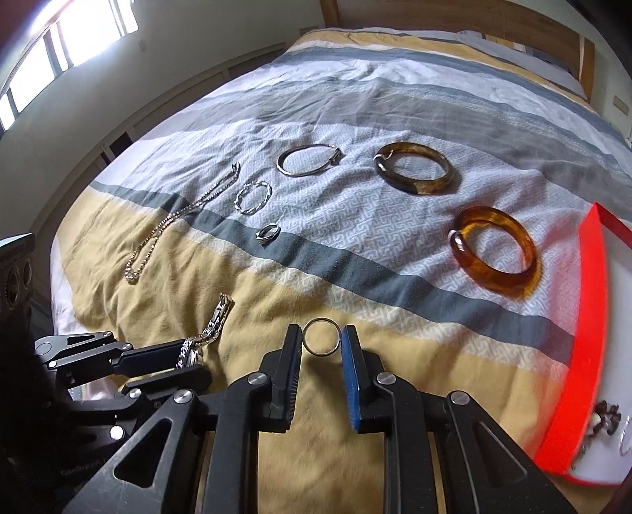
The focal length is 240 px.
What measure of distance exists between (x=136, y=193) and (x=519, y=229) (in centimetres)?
49.5

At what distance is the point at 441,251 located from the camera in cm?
15.1

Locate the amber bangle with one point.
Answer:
[495, 252]

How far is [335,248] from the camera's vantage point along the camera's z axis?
0.164 m

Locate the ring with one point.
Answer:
[321, 337]

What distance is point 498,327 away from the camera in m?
0.115

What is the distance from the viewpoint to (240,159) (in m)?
0.266

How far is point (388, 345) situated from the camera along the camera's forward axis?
0.123 m

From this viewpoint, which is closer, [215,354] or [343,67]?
[215,354]

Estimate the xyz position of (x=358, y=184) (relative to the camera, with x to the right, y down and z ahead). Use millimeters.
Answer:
(31, -73, 199)

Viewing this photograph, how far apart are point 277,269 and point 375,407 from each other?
4.60 inches

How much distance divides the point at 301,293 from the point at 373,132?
0.211 meters

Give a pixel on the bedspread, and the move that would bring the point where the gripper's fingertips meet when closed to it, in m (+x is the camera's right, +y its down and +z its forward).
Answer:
[395, 220], offset (0.052, -0.072, 0.040)

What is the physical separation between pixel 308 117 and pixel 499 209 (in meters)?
0.278

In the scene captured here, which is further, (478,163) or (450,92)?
(450,92)

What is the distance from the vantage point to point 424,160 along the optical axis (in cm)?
20.5

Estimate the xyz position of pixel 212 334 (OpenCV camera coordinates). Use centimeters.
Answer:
(-7.3, 4.3, 14.8)

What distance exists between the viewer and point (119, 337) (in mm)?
158

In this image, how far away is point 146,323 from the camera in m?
0.157

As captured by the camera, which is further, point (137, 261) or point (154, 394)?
point (137, 261)
